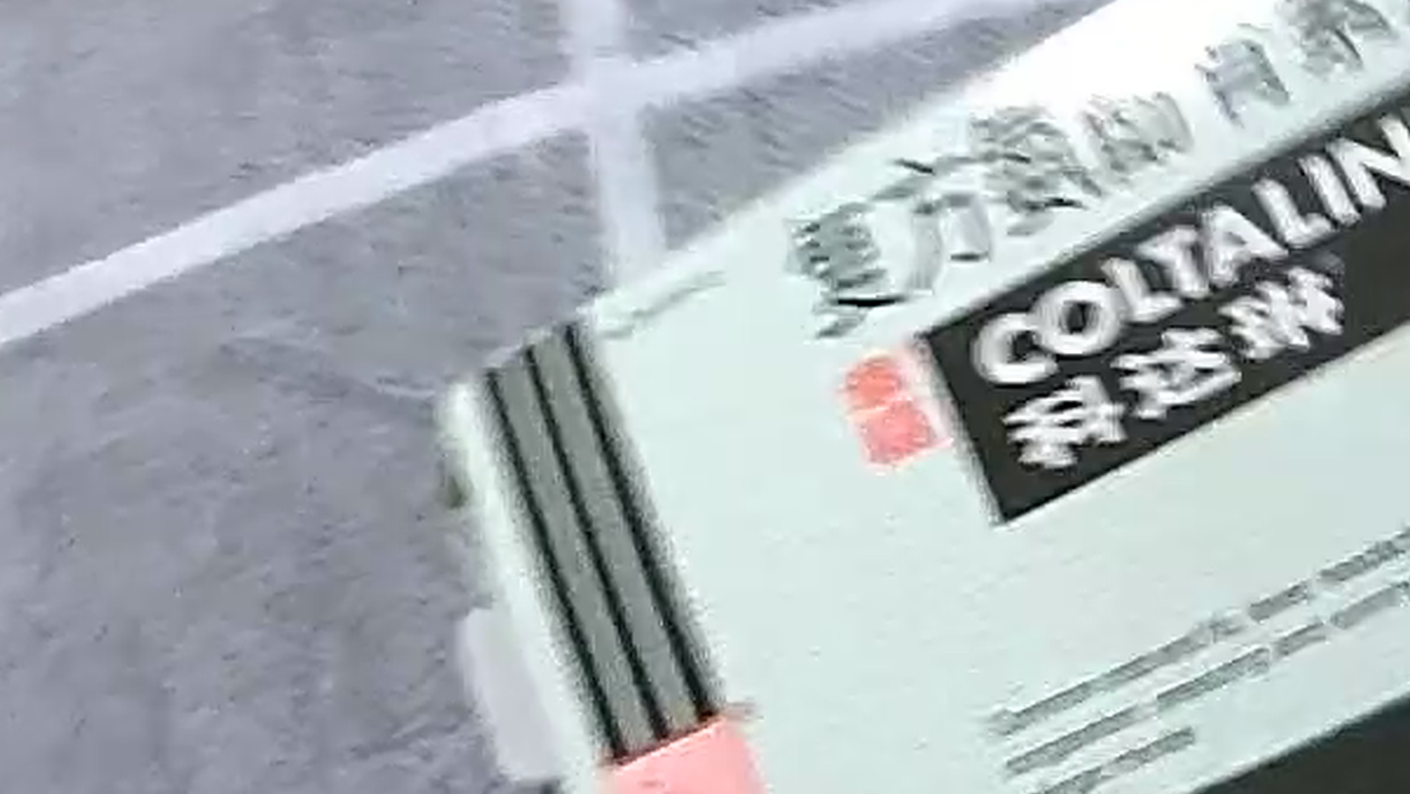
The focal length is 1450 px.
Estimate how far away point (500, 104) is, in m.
0.18
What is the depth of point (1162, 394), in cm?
12.8
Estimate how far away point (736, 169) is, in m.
0.18
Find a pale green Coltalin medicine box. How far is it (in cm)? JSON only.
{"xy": [1319, 319], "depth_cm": 12.3}
